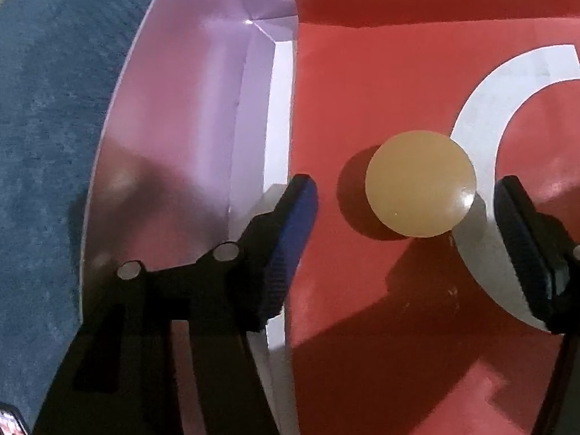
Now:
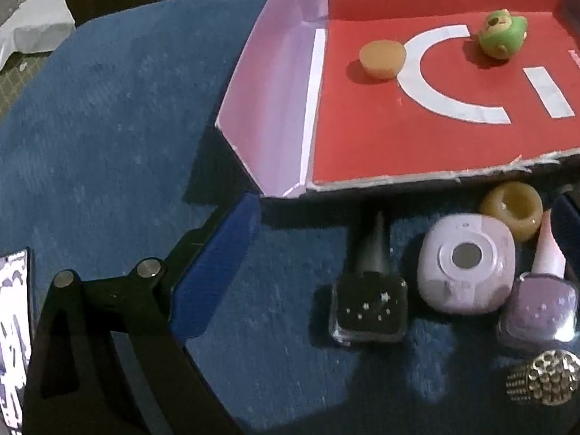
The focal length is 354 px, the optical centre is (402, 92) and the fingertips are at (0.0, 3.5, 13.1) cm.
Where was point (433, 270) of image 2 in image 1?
out of view
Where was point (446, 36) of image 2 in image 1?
[543, 78]
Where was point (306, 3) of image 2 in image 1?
out of view
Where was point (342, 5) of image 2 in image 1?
out of view
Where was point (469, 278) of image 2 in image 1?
out of view
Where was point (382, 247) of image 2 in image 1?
out of view
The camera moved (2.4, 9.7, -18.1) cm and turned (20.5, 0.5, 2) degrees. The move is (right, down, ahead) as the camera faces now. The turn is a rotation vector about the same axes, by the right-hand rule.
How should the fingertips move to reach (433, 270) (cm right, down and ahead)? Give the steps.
Same point in image 1: out of view, so can't triangulate
Depth by eye ≈ 14.6 cm
Right of the camera ≈ 1.4 cm
Down from the camera ≈ 8.1 cm
Offset = (right, down, depth) − fingertips = (1.4, 8.1, 14.6) − (0.0, 3.5, 13.1) = (1.4, 4.6, 1.5) cm
Would closing now pinch that exact spot? no
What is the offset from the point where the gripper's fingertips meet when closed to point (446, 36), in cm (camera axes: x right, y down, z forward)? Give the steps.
Same point in image 1: (543, 78)
Lens distortion: small
With the camera's turn undone = (543, 78) rotated by (-20.5, -0.5, -2) degrees = (548, 203)
Disparity in y = 203 − 36 = 167 px
Pixels from centre = 203 − 92 = 111 px
Depth = (focal length × move down − pixels from centre × move ahead) ÷ disparity = (354 × 9.7 − 111 × (-18.1)) ÷ 167 = (3433.8 − (-2009.1)) ÷ 167 = 5442.9 ÷ 167 = 32.6 cm
Right of the camera = (x − centre x) × depth ÷ focal length = (446 − 402) × 32.6 ÷ 354 = 4.1 cm
Down from the camera = (y − centre y) × depth ÷ focal length = (36 − 92) × 32.6 ÷ 354 = -5.2 cm
Offset = (right, down, depth) − fingertips = (4.1, -5.2, 32.6) − (0.0, 3.5, 13.1) = (4.1, -8.7, 19.5) cm
Would closing now pinch that exact spot? no
